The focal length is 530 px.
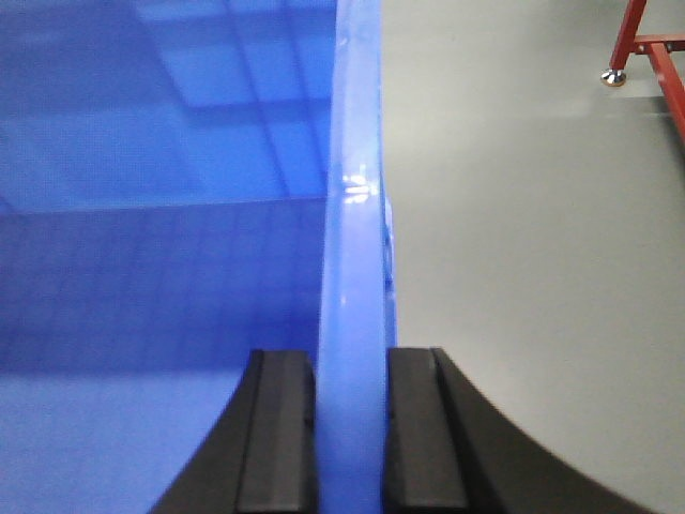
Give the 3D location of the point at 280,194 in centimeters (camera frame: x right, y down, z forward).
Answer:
(-4.0, -3.0, 34.7)

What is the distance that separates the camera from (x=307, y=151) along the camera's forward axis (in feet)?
1.01

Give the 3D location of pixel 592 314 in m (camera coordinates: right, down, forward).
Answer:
(0.592, 0.177, 1.262)

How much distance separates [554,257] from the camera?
135.7 cm

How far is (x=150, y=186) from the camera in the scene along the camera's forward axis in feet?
1.11

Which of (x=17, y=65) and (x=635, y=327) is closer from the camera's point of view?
(x=17, y=65)

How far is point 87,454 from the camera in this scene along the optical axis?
28.8 centimetres

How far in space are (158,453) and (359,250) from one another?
0.21 m

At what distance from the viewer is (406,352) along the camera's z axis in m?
0.11

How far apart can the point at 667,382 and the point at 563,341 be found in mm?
241

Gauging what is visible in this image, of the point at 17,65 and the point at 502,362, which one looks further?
the point at 502,362

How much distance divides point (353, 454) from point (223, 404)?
0.21 meters

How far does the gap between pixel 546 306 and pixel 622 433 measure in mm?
316

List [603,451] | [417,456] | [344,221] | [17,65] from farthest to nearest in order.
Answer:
[603,451], [17,65], [344,221], [417,456]

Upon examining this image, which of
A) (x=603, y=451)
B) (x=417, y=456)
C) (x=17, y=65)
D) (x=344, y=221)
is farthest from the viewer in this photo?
(x=603, y=451)

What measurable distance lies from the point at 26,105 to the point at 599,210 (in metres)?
1.13

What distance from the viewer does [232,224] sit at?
352 mm

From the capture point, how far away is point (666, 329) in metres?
1.28

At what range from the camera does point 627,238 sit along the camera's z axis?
4.517ft

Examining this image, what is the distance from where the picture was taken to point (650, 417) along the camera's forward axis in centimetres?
116.5

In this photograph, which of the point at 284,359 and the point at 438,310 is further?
the point at 438,310

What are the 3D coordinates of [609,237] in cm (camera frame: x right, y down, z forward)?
(68.0, -0.6, 135.5)

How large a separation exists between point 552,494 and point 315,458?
1.85 inches
